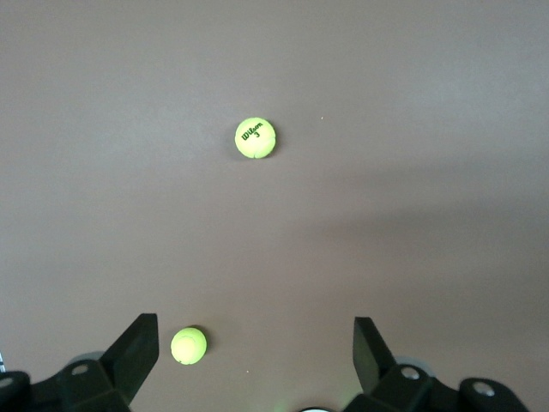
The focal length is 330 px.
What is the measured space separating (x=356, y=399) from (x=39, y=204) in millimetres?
739

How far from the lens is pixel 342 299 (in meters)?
0.658

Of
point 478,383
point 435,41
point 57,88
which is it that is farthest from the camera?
point 57,88

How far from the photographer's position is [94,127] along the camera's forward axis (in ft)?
2.006

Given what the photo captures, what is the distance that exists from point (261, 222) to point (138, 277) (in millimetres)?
273

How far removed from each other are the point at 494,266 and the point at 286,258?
0.402 meters

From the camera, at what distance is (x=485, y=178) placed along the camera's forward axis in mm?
605

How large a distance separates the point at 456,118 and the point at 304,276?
0.400 meters

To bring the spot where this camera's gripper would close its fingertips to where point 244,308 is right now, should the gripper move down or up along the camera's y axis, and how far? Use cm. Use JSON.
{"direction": "down", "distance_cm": 13.6}

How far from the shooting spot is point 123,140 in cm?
61.4

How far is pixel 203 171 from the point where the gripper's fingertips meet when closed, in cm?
49.1

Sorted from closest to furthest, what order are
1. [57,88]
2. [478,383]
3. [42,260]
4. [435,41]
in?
[478,383]
[435,41]
[57,88]
[42,260]

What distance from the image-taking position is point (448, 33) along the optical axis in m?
0.562

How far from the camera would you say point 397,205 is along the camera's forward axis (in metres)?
0.619

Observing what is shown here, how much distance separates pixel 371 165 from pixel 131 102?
45.1 centimetres

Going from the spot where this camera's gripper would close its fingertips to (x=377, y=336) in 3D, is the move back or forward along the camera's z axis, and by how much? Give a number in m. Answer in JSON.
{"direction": "back", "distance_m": 0.035}

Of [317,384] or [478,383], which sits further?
[317,384]

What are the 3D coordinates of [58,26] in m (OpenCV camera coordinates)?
(-0.385, -0.323, 0.581)

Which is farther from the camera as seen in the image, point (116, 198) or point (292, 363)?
point (292, 363)

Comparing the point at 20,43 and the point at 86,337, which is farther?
the point at 86,337

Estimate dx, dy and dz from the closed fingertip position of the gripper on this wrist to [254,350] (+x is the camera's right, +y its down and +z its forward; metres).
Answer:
(-0.037, 0.229, 0.520)

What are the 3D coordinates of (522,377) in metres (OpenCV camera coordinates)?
(0.502, 0.342, 0.675)

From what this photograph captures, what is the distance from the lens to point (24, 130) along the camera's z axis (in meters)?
0.617

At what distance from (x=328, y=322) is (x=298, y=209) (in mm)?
239

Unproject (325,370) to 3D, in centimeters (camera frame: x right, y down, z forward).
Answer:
(10.0, 33.4, 68.8)

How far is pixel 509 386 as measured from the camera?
0.679 metres

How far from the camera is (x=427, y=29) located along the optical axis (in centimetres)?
56.2
